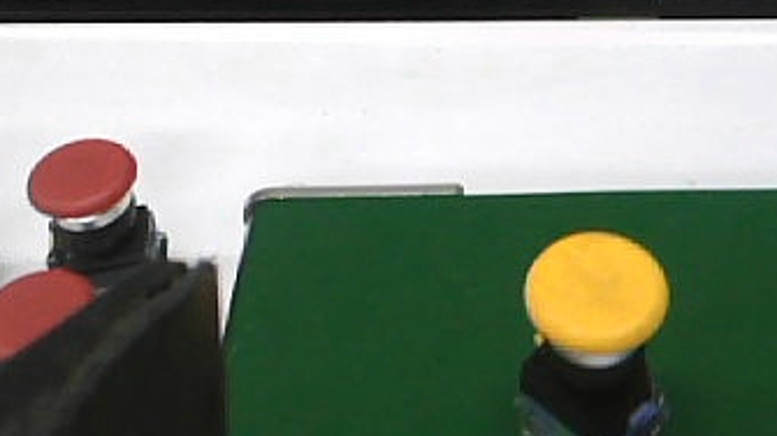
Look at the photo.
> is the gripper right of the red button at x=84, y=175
Yes
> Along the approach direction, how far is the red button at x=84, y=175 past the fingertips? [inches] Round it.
About 11 in
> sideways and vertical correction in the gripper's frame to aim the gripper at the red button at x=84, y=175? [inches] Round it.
7 in left, 4 in down
